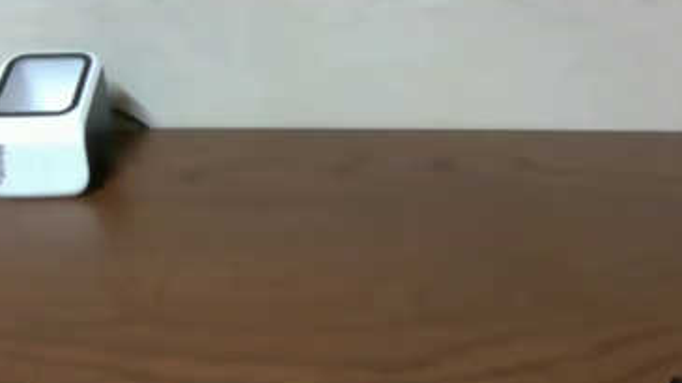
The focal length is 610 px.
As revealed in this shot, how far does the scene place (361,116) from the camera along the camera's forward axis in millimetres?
603

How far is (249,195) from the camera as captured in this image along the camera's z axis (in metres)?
0.49

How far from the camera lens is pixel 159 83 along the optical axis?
1.936 ft

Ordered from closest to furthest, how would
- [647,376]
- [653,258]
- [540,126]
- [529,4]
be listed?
1. [647,376]
2. [653,258]
3. [529,4]
4. [540,126]

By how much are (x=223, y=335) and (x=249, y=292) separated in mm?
41

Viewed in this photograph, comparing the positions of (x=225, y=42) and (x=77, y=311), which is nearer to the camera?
(x=77, y=311)

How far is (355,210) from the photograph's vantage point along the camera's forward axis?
47.0 centimetres

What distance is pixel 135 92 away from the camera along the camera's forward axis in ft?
1.95

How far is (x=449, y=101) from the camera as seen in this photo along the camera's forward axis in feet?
1.95

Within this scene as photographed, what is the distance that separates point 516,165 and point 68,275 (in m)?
0.37

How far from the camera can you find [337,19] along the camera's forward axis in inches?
21.97

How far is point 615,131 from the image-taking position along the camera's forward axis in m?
0.60

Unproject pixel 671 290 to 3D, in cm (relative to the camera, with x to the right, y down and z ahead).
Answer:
(21.0, 6.3, 38.1)

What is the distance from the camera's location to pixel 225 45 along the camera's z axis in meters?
0.57

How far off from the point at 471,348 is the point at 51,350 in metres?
0.24

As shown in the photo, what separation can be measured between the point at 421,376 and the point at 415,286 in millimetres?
79

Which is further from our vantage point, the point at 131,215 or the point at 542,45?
the point at 542,45

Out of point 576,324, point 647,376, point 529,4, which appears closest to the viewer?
point 647,376

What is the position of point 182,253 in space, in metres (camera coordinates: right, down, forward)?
(-0.110, 0.043, 0.419)

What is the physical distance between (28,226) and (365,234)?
25.1 cm

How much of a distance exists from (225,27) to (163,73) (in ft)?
0.25

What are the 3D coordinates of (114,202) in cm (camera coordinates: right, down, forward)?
(-17.9, 0.9, 48.0)

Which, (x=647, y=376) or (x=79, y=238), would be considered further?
(x=79, y=238)
